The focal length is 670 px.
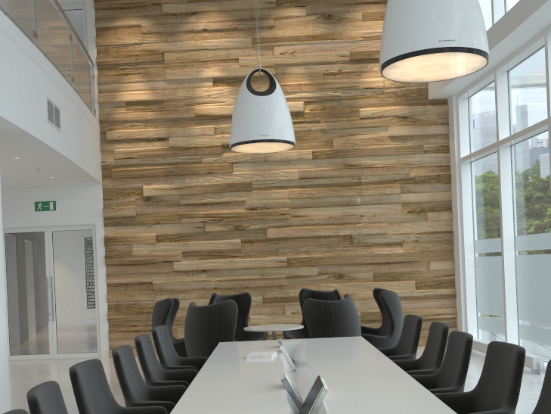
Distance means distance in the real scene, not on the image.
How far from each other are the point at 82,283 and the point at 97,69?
3.82 metres

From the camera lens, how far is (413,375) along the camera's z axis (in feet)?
16.8

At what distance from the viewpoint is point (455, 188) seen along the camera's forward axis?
38.0ft

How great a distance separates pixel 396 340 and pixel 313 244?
137 inches

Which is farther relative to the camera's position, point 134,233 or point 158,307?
point 134,233

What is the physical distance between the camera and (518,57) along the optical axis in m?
9.41

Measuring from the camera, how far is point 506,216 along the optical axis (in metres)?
9.86

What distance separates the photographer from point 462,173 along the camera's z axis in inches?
452

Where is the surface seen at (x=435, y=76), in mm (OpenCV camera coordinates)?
(1381, -1114, 5912)

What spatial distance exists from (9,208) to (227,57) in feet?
15.5

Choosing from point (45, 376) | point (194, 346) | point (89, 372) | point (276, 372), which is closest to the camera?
point (89, 372)

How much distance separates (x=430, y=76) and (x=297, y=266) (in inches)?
248

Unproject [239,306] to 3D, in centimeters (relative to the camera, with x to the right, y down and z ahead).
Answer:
(-55, 153, 1022)

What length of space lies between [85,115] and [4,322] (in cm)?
459

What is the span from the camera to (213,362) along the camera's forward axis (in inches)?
215

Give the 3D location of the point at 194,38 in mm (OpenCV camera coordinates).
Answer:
(-1431, -2950, 12151)

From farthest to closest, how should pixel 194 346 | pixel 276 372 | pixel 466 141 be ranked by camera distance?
pixel 466 141
pixel 194 346
pixel 276 372

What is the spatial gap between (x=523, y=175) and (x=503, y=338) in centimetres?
256

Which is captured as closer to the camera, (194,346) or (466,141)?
(194,346)

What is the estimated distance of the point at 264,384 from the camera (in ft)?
14.4

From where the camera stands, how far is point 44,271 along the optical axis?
12015 millimetres

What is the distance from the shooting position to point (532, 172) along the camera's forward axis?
9.25 m
